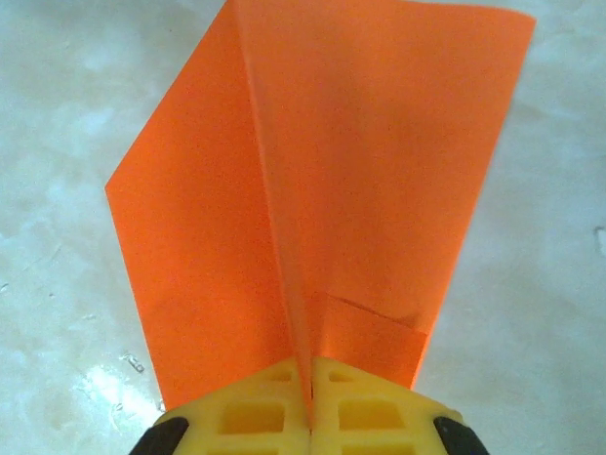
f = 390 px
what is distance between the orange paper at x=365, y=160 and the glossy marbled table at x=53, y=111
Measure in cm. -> 11.0 cm
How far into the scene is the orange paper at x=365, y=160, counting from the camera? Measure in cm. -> 11.1 cm
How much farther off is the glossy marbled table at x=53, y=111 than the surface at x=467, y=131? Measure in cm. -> 2.3 cm
